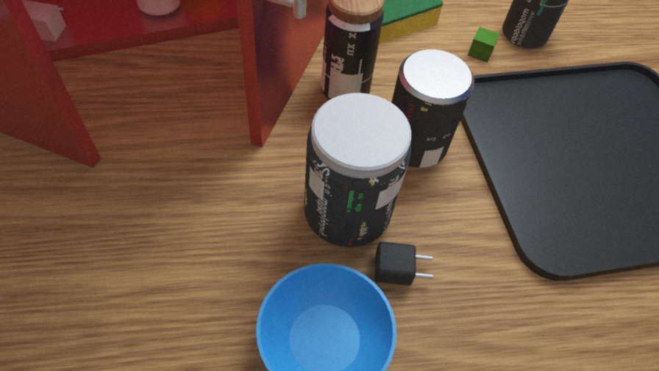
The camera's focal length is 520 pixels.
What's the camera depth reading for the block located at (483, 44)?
about 0.660 meters
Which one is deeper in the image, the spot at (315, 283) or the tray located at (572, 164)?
the tray located at (572, 164)
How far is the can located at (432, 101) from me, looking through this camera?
about 0.486 meters
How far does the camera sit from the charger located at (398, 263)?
about 0.480 meters
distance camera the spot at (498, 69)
about 0.672 meters
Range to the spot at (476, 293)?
about 0.496 meters
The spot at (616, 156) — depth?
about 0.599 meters
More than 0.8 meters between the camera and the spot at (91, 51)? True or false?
false
